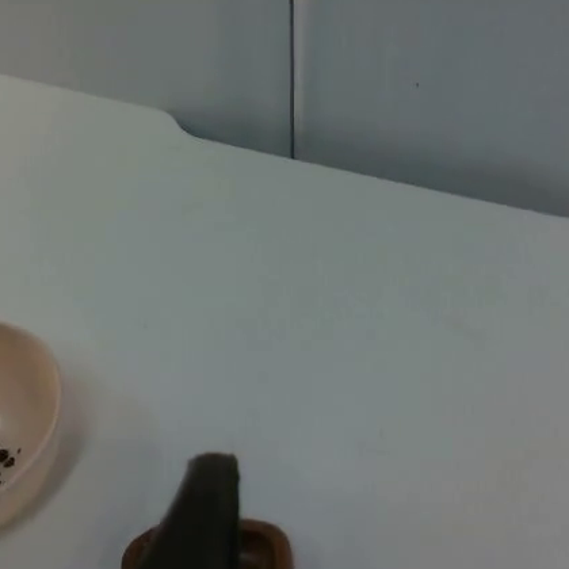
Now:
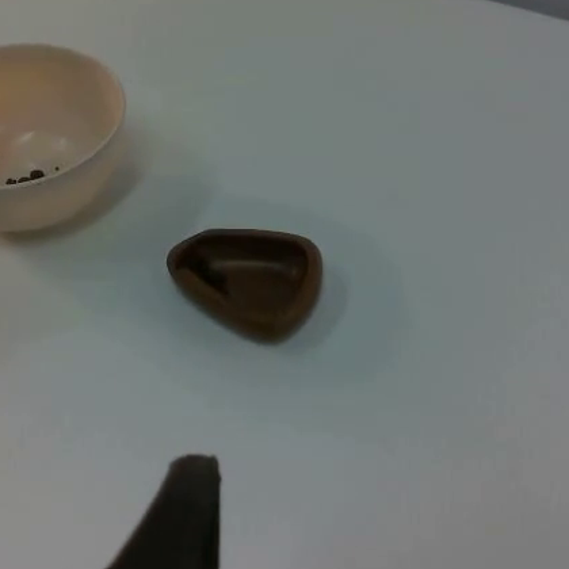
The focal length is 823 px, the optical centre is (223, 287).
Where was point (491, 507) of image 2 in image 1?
out of view
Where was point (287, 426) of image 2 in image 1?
out of view
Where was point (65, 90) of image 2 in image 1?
out of view
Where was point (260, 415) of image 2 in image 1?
out of view
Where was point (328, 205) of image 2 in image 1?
[289, 460]
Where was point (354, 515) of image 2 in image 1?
out of view
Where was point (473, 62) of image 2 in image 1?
[415, 262]
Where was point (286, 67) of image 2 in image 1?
[225, 286]
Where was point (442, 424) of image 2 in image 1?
out of view
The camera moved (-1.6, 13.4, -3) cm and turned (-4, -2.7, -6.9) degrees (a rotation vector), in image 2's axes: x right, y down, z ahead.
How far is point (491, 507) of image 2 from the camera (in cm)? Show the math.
In image 1: out of view, so can't triangulate
Estimated depth ≈ 40.8 cm
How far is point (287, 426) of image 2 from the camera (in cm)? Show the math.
In image 1: out of view, so can't triangulate
Estimated depth ≈ 44.2 cm
